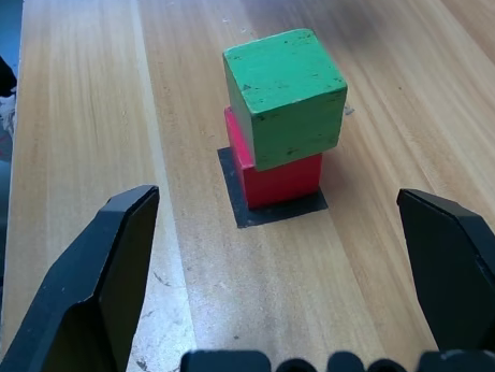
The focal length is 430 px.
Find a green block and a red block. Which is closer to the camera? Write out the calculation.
Green block: at (286, 85), depth ≈ 16.7 cm
Red block: at (286, 182), depth ≈ 21.5 cm
Depths: 16.7 < 21.5
Answer: green block
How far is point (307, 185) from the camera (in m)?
0.22
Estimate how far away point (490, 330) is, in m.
0.08
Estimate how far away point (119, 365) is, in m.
0.09
